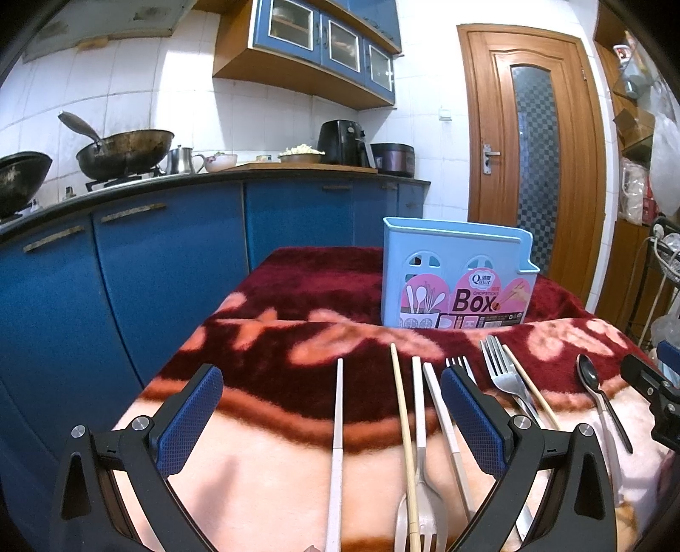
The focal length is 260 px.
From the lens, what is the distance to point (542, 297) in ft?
1.057

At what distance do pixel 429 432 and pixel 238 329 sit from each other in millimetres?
207

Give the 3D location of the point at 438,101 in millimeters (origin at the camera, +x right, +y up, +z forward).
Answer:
(643, 1163, 1209)

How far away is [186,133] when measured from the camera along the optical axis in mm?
812

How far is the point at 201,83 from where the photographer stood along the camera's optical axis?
758mm

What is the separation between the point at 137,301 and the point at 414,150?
5.027 ft

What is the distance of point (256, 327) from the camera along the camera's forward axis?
0.874ft

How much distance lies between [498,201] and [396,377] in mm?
1484

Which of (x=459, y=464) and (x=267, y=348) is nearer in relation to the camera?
(x=459, y=464)

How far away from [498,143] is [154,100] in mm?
1704

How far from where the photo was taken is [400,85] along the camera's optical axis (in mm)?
1294

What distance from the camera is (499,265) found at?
9.16 inches

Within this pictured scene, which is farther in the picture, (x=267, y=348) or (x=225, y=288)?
(x=225, y=288)

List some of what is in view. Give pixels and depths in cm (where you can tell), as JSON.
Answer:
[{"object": "light blue utensil box", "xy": [457, 276], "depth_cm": 24.2}, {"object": "black spoon", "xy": [595, 387]}]

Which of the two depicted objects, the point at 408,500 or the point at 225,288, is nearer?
the point at 408,500

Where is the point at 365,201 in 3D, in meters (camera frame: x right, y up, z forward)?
(0.127, 0.365, 1.026)

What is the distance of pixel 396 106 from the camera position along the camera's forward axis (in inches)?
54.43

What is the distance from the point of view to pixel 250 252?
26.49 inches
